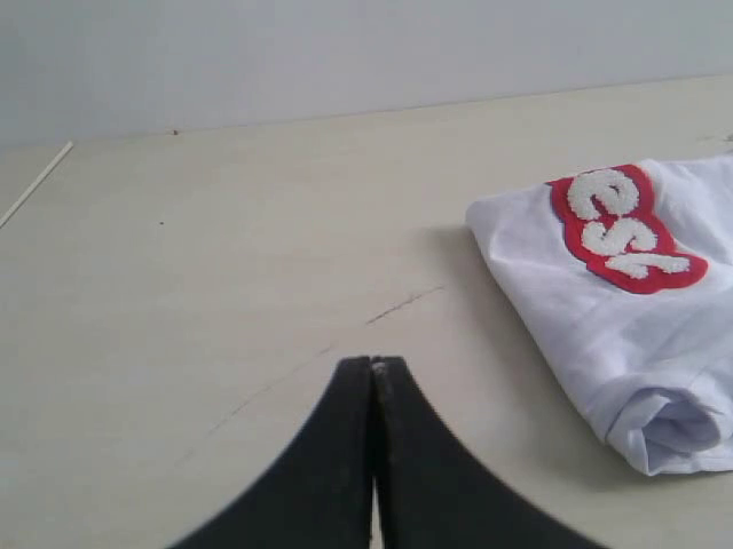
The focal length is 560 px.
(1) camera to the spot at (x=138, y=204) longer than camera to the spot at (x=241, y=278)? True or false?
Solution: true
(2) If I'm looking through this camera, how far away is the spot at (x=494, y=347)? [centimetres] A rough figure will do. Reply in plain English.
Solution: Close to 35cm.
(3) How far does the camera sit from the spot at (x=709, y=221)? [centimetres] A rough figure will do. Reply in plain English.
Solution: The camera is 39cm from the spot at (x=709, y=221).
(4) Let me know the depth of the spot at (x=322, y=84). [centimetres] A rough figure will do. Reply in plain English.
Solution: 65cm from the camera.
(5) Estimate depth: the spot at (x=371, y=76). [centimetres] A rough figure will do. Reply in plain English.
Solution: Somewhere near 65cm.
(6) Estimate how far from the lens the spot at (x=397, y=453) is. [centimetres] A rough figure will do. Reply in plain English.
Solution: Estimated at 8cm.
(7) What's the as-the-crow-flies distance from the spot at (x=397, y=453) to the spot at (x=371, y=76)? [centimetres] A rough figure will do. Reply in plain English.
Solution: I get 61cm.
(8) What's the length of the vector from the spot at (x=241, y=278) to the spot at (x=494, y=347)? [centimetres] A rough figure will do. Reply in plain English.
Solution: Roughly 20cm in a straight line.
